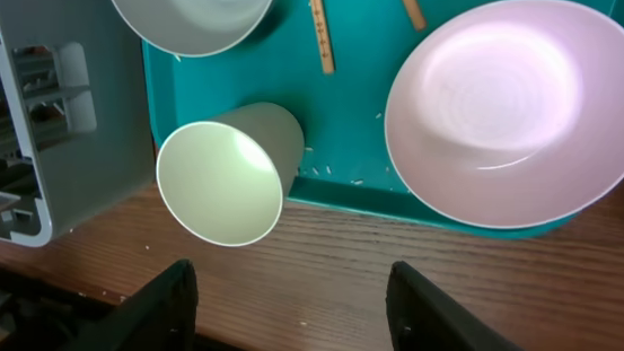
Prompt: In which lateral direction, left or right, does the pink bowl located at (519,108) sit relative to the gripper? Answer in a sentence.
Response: The pink bowl is positioned to the gripper's right.

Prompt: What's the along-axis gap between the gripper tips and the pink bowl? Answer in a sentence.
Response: Looking down the gripper's axis, the fingertips are behind the pink bowl by 13.2 cm.

